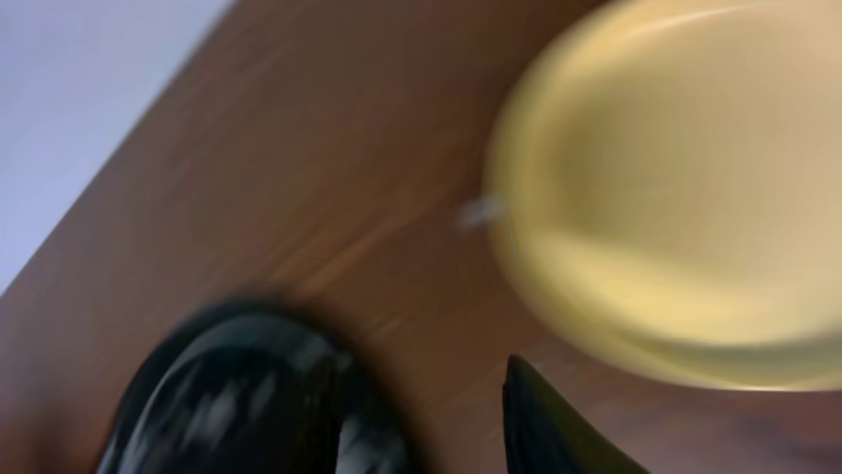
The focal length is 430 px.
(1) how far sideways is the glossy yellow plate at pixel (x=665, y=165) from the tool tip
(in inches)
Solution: right by 5.0
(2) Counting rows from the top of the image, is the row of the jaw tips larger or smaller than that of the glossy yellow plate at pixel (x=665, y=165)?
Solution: larger
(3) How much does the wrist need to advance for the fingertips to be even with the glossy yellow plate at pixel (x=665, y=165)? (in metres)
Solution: 0.142
